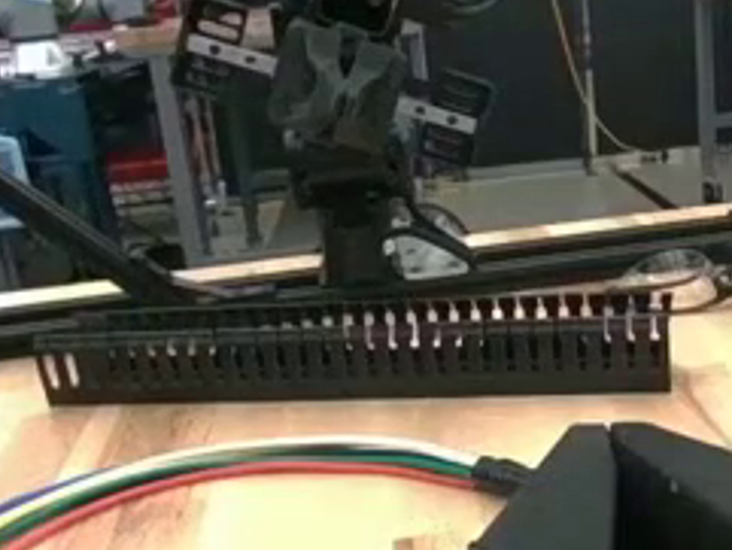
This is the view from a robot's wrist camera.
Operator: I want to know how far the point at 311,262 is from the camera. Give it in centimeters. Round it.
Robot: The camera is 87 centimeters from the point at 311,262.
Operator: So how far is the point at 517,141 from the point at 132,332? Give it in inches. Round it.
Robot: That's roughly 172 inches.
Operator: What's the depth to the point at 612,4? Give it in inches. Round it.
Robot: The camera is 183 inches from the point at 612,4.
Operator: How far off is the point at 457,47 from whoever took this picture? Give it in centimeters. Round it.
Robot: It's about 478 centimeters away.
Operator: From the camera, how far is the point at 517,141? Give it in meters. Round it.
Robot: The depth is 4.89 meters.
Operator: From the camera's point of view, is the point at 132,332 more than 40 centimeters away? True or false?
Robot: true
